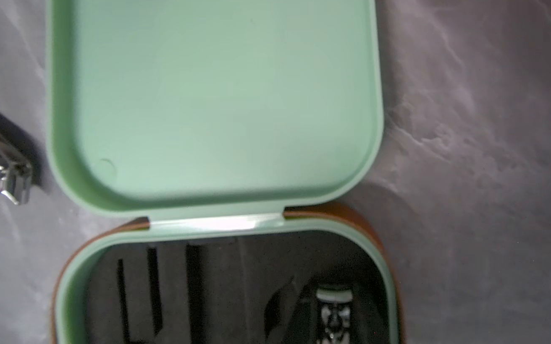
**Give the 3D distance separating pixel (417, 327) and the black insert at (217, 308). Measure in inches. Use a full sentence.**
The black insert at (217, 308) lies at a distance from pixel (417, 327) of about 2.9 inches.

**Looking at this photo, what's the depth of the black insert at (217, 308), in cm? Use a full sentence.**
Relative to the camera, the black insert at (217, 308) sits at a depth of 10.5 centimetres.

